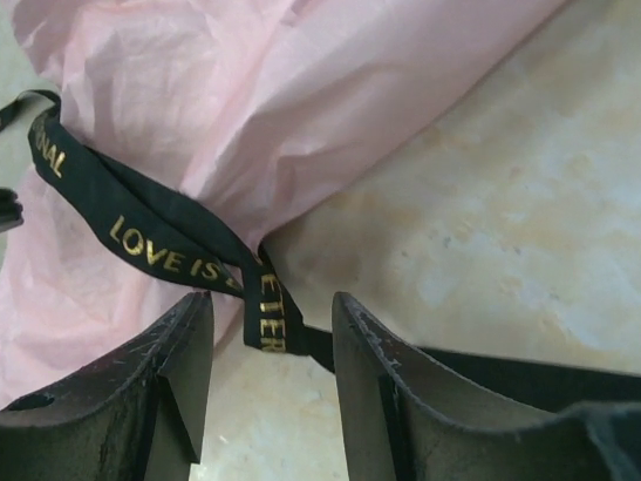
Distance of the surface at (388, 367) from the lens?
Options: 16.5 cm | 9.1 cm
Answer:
9.1 cm
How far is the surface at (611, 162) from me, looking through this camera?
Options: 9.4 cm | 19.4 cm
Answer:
19.4 cm
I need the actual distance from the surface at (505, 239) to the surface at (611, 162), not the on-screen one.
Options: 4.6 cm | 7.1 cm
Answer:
4.6 cm
